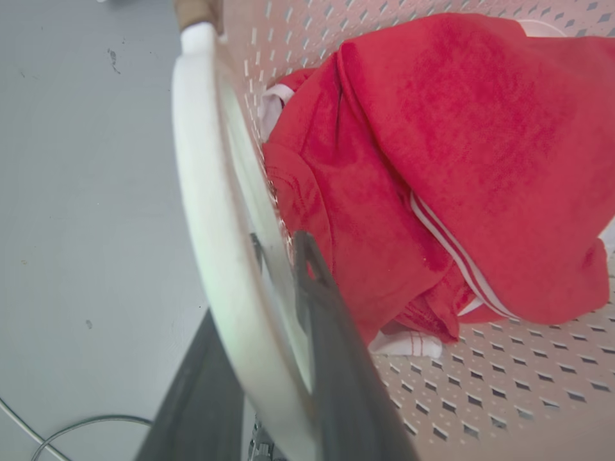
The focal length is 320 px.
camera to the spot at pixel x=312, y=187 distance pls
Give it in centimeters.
21.1 centimeters
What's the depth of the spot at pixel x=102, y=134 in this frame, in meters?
0.451 meters
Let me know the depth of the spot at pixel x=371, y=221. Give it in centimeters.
21.5 centimeters
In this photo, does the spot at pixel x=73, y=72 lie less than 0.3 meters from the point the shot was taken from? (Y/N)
N
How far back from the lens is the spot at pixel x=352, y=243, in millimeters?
215 millimeters
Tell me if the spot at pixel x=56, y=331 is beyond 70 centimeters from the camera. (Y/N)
N
